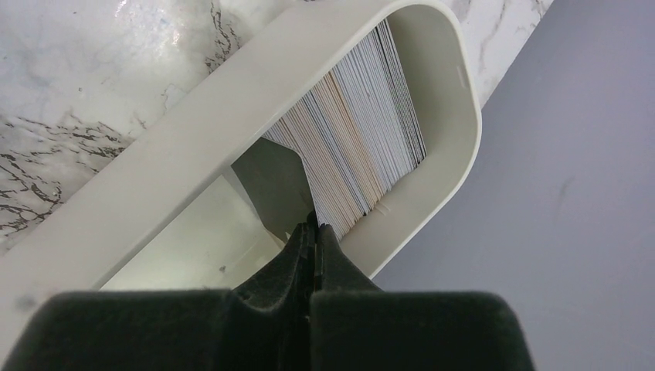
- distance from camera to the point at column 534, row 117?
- 29.5 cm
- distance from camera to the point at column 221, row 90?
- 13.7 cm
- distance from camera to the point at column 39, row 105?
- 13.1 cm
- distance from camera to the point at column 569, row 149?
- 27.0 cm
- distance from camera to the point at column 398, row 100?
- 16.1 cm
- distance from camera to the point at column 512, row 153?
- 29.8 cm
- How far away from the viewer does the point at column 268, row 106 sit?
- 11.5 cm
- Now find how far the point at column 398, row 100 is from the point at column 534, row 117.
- 20.2 cm
